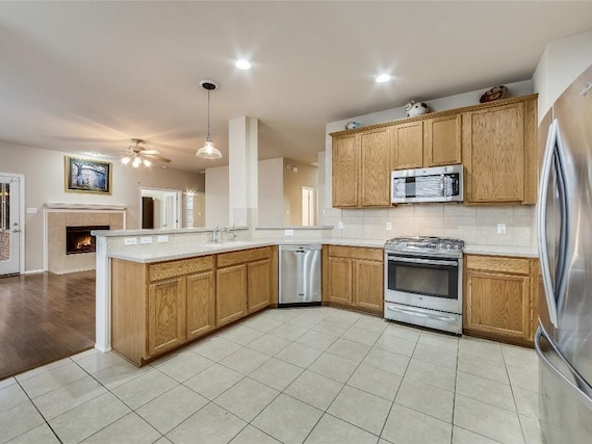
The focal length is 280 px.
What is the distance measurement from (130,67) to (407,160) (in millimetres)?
3174

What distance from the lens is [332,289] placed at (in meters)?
3.79

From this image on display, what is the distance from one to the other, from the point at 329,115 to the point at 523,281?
3057 millimetres

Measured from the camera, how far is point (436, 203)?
11.5ft

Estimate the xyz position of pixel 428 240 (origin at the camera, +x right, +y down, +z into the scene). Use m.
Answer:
(1.52, 0.22, 3.27)

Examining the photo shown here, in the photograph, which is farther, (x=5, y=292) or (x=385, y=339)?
(x=5, y=292)

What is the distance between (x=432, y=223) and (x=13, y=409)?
4.11 metres

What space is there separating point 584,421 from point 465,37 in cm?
264

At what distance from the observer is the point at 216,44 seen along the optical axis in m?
2.38

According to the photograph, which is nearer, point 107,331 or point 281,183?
point 107,331

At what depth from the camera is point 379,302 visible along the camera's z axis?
11.2ft

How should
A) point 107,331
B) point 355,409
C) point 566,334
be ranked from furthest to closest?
point 107,331 → point 355,409 → point 566,334

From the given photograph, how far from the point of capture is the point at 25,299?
12.7ft

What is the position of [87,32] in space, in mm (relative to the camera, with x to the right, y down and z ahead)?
(-1682, -1528, 2214)

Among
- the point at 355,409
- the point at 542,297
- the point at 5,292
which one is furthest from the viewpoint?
the point at 5,292

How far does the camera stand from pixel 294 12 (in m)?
2.04

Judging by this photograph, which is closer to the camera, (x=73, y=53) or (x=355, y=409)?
(x=355, y=409)

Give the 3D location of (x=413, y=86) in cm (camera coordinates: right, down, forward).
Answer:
(133, -154, 322)

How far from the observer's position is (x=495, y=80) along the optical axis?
307cm

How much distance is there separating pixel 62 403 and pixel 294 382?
1545 mm

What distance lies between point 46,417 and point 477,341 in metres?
3.51

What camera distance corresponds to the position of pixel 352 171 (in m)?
3.85

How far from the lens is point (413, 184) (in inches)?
132
